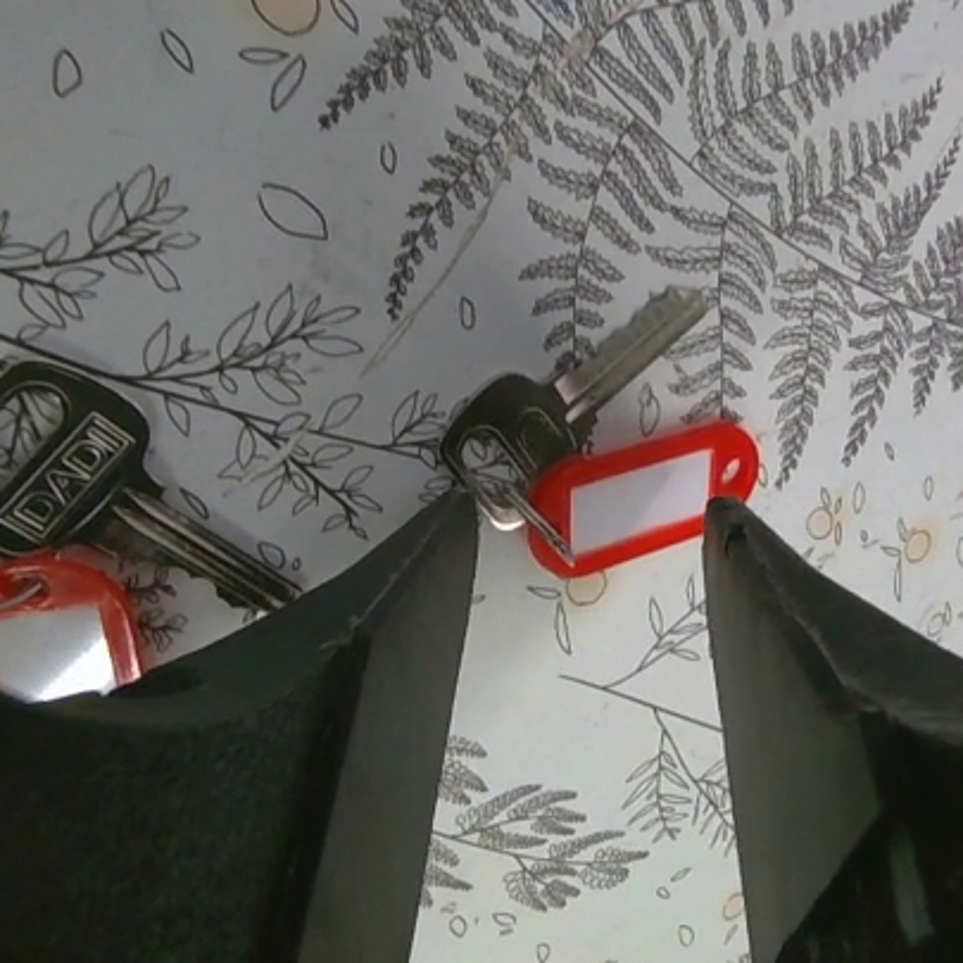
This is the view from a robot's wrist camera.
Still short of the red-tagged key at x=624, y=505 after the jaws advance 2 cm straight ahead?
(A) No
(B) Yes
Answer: A
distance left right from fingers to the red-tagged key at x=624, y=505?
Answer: 0.8 cm to the right
